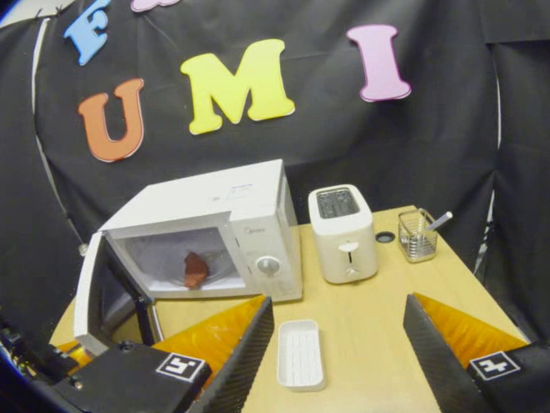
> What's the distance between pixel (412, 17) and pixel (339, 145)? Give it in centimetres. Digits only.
58.8
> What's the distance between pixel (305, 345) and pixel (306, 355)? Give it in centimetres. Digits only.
2.5
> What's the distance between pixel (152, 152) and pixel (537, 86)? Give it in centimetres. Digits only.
132.3
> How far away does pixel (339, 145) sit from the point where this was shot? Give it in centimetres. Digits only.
81.9
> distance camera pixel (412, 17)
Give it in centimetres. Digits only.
57.6
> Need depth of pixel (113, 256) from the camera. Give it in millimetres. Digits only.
505
